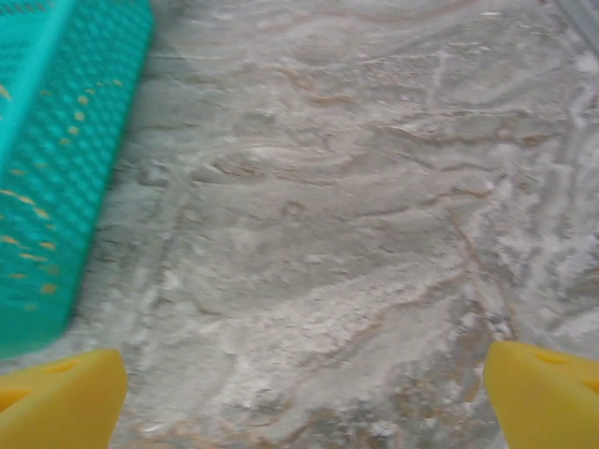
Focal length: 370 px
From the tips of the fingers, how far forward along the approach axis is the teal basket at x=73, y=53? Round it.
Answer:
0.15 m
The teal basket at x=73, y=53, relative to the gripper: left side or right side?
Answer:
left
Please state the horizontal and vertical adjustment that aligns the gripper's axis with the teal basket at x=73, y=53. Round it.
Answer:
0.12 m left; 0.07 m up
